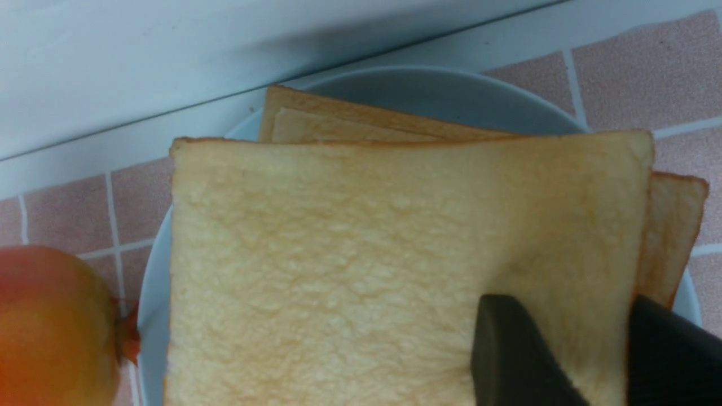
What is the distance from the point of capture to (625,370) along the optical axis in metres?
0.10

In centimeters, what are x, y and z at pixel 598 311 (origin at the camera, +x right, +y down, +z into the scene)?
(4.7, 2.1, 10.3)

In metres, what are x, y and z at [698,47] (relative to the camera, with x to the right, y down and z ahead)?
(0.113, -0.055, 0.173)

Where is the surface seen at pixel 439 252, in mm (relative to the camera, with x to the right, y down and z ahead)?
(15, 9, 106)

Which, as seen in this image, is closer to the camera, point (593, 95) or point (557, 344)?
point (557, 344)

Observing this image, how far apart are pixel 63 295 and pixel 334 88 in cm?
11.5

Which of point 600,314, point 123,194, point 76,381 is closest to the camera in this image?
point 600,314

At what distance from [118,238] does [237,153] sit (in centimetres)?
13.3

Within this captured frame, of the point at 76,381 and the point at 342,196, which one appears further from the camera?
the point at 76,381

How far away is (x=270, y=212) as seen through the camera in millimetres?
116

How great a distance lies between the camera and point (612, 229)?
10.2 centimetres

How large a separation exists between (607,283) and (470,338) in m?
0.03

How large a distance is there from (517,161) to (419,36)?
103mm

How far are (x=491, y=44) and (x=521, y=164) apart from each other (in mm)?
105

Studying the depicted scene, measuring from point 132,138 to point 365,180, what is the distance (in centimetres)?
14.7

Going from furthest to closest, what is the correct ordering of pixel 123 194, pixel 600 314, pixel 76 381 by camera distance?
pixel 123 194 → pixel 76 381 → pixel 600 314

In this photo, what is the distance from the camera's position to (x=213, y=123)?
21.0cm

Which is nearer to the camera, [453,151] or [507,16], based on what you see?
[453,151]

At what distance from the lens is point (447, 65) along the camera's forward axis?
0.19 meters

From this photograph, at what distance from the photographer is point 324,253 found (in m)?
0.12

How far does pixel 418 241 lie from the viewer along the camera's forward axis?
4.21 inches

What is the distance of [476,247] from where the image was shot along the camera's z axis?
0.10m

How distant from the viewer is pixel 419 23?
0.18m
